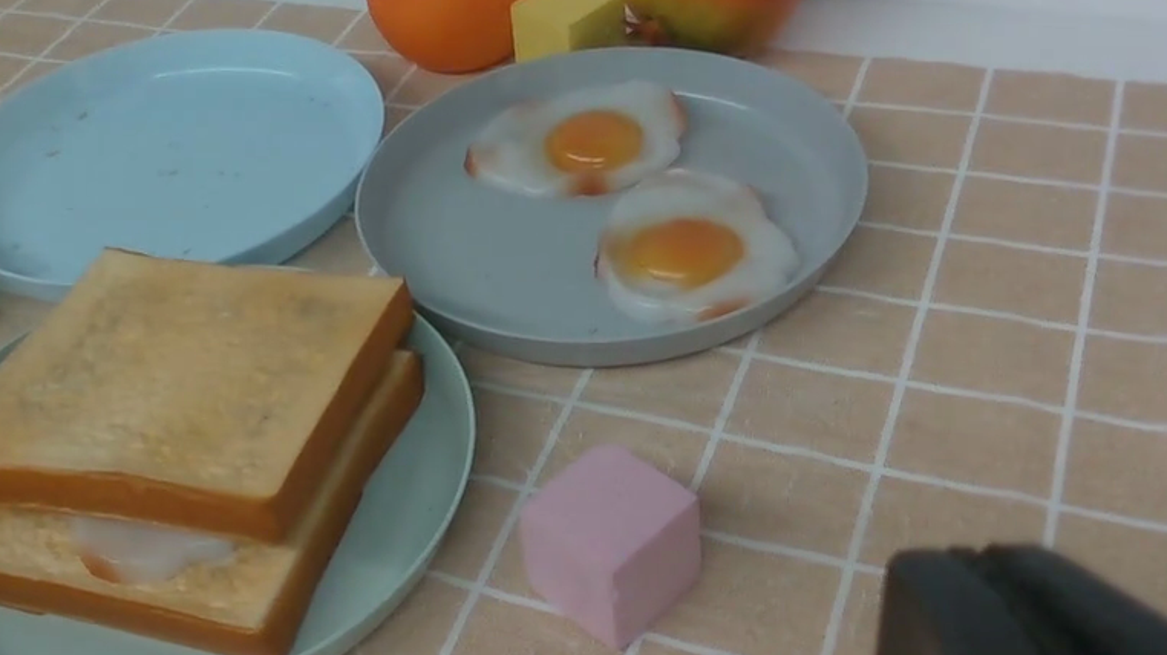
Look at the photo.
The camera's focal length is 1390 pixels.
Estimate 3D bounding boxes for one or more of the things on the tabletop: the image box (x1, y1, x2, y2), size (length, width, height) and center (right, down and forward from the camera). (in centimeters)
- pink cube: [521, 445, 701, 649]; [3.8, 3.7, 3.5]; [0.7, 6.3, 38.3] cm

